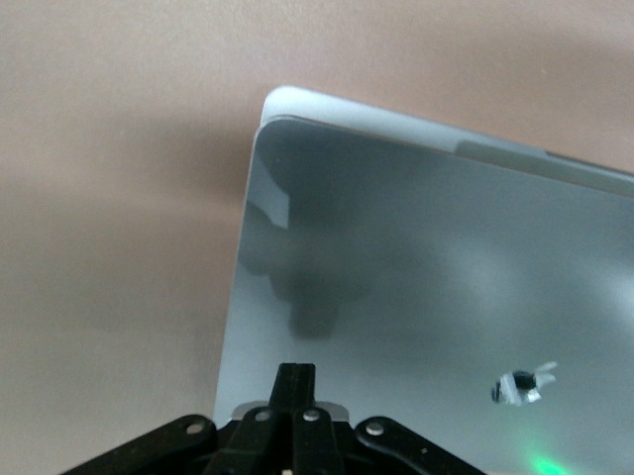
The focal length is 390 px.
* **camera depth of the lid at <416, 257> (centimeters):** 19
* **camera depth of the surface at <602, 187> (centimeters):** 18
* **camera depth of the surface at <611, 177> (centimeters):** 18
* **camera depth of the surface at <502, 24> (centimeters):** 15
* **camera depth of the surface at <262, 427> (centimeters):** 11
* **camera depth of the surface at <311, 302> (centimeters):** 19
* **camera-to-surface at <111, 130> distance (centimeters):** 16
